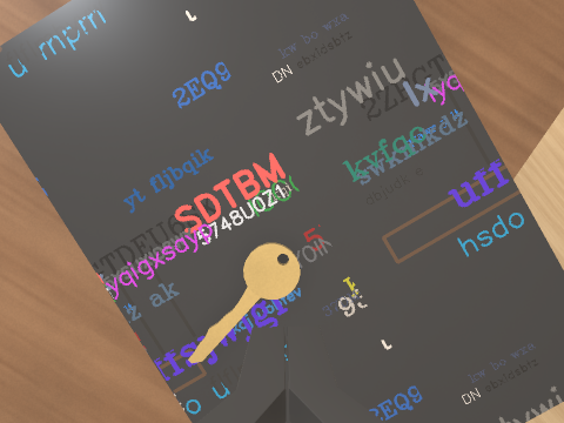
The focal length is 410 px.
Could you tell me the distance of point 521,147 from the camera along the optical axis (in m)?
0.157

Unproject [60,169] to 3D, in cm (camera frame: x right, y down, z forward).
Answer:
(-7.6, -1.4, 14.3)

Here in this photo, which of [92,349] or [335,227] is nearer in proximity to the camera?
[335,227]

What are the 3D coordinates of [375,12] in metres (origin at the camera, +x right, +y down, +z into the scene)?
(0.031, -0.066, 0.136)

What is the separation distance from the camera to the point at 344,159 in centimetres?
14.0

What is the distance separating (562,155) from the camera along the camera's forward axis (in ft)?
0.515

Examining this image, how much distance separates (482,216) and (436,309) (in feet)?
0.117

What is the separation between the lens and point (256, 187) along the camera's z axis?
141 millimetres

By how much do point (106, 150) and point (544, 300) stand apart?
0.160 meters

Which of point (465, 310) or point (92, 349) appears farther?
point (92, 349)

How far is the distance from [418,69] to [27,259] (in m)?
0.163

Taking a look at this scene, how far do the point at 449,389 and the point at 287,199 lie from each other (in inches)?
3.49

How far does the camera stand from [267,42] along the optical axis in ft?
0.451

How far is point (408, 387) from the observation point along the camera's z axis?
0.145 metres

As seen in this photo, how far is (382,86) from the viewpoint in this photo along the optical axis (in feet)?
0.452

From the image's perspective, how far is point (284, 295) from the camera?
0.141m
